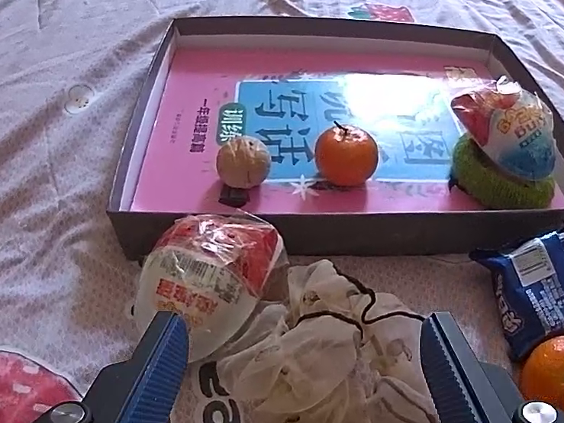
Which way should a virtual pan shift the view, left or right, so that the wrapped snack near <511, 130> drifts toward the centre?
Right

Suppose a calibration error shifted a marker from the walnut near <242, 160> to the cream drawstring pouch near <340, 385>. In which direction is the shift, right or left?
Right

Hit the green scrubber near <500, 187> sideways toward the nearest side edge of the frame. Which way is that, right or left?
Right

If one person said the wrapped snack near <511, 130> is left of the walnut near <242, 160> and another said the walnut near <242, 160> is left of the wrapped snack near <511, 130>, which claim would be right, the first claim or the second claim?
The second claim

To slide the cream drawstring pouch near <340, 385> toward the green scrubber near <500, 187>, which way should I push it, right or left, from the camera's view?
Right

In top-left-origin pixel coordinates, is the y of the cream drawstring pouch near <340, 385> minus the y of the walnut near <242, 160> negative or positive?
Positive

